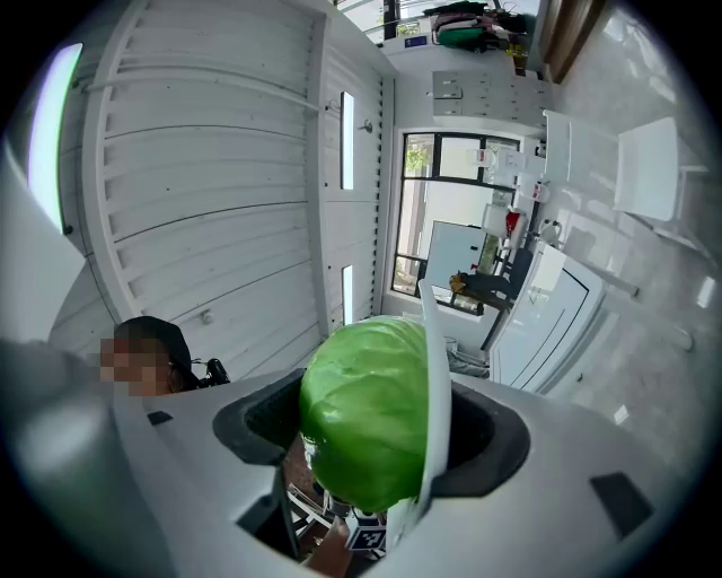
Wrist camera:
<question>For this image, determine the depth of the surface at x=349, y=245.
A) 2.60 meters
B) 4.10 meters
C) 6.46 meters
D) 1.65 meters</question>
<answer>A</answer>
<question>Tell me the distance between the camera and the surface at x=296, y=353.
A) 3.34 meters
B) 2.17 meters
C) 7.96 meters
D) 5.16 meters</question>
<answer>B</answer>
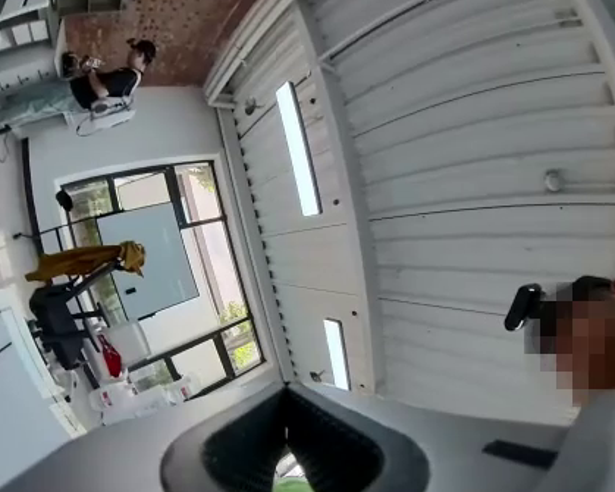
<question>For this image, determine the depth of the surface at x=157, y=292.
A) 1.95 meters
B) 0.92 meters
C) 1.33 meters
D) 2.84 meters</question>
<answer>A</answer>
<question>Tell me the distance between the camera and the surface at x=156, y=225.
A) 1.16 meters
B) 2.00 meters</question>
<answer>B</answer>
